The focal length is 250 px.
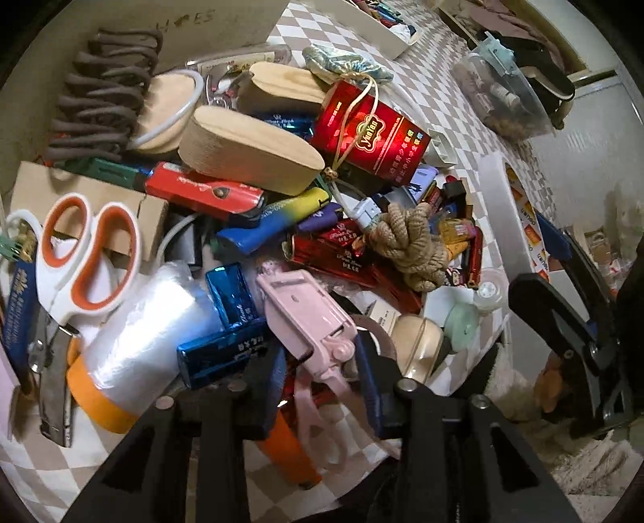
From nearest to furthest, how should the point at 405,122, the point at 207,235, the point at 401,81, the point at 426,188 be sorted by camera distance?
the point at 207,235 → the point at 405,122 → the point at 426,188 → the point at 401,81

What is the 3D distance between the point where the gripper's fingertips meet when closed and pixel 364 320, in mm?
27

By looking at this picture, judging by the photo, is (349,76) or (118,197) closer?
(118,197)

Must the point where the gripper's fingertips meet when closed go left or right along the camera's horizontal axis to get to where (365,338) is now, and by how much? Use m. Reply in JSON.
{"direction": "right", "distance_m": 0.021}

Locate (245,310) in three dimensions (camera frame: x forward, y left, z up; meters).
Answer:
(0.130, 0.041, -0.019)

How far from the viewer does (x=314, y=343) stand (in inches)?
3.68

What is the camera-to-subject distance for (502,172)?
0.074m

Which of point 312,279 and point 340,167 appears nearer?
point 312,279

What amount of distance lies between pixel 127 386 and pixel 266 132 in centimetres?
14.2

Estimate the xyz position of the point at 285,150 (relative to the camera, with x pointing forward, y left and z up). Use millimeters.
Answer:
(121, 19, 68)

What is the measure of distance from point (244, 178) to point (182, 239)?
46 millimetres

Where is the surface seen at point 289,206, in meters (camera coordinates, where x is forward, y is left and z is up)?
(0.139, 0.018, 0.041)

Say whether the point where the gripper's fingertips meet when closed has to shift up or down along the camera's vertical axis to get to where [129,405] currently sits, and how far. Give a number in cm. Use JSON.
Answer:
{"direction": "down", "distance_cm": 2.0}

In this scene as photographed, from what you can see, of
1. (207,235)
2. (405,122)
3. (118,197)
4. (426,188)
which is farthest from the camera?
(426,188)

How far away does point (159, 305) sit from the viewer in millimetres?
86

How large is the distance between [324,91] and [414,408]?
221mm

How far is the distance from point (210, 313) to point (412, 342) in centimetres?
11.8

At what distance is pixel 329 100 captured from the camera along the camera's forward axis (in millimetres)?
135

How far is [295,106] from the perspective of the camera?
15.5 cm

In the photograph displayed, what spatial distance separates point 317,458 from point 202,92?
0.831ft

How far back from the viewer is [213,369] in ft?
0.305

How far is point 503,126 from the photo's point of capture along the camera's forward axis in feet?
1.529

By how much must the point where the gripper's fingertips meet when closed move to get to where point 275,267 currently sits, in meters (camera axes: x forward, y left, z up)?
(0.013, 0.026, 0.040)

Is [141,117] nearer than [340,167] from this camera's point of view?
Yes

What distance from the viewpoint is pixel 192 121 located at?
89 millimetres

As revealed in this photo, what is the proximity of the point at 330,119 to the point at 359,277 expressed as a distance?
0.110 metres

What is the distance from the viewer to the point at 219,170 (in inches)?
4.27
